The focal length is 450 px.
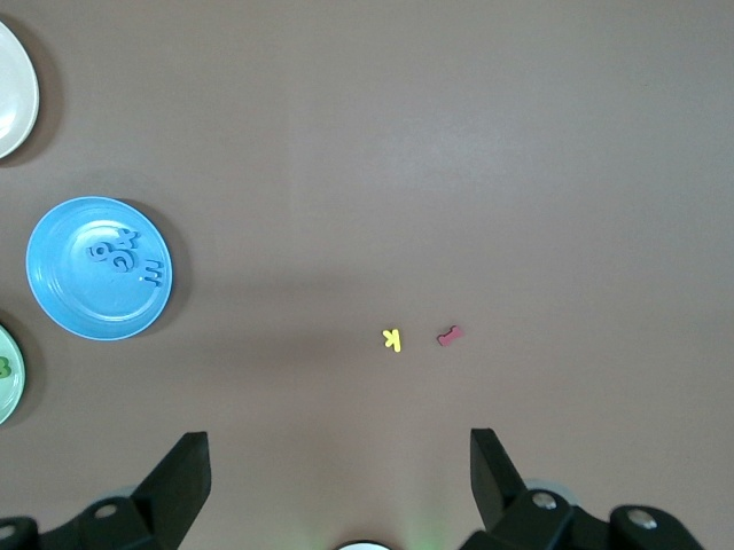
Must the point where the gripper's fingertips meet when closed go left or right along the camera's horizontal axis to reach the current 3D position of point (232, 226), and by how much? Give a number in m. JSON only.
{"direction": "left", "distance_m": 0.179}

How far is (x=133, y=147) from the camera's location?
0.596 metres

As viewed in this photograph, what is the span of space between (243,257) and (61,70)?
34.0 cm

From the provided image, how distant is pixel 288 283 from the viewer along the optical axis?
0.626 m

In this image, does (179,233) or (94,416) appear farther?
(94,416)

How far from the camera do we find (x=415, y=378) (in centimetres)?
64.8

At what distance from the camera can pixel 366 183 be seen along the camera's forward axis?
604 millimetres

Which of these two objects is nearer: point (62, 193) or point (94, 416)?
point (62, 193)

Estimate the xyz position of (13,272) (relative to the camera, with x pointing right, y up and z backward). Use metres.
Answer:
(-0.506, 0.007, -0.624)

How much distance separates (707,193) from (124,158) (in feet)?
2.618

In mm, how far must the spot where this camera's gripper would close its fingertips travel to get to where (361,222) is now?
468

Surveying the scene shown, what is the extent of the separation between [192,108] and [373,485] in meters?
0.603

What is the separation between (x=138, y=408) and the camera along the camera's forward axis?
25.87 inches

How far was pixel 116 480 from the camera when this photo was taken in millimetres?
677

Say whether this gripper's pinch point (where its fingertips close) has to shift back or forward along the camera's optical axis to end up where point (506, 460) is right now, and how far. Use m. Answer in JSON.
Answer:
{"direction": "back", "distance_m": 0.038}

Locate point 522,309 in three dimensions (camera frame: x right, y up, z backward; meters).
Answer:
(0.217, -0.047, -0.631)

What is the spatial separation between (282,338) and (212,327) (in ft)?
0.333

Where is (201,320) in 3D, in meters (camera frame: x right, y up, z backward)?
(-0.241, -0.062, -0.634)

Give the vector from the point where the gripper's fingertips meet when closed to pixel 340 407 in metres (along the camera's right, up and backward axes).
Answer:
(-0.033, -0.133, -0.492)

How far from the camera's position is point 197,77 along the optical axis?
0.581 m

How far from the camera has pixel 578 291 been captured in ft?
2.056

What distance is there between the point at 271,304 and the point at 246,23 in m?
0.373

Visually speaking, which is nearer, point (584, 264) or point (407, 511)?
point (584, 264)

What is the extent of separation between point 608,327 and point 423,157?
360 millimetres

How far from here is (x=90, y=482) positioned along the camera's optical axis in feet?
2.223
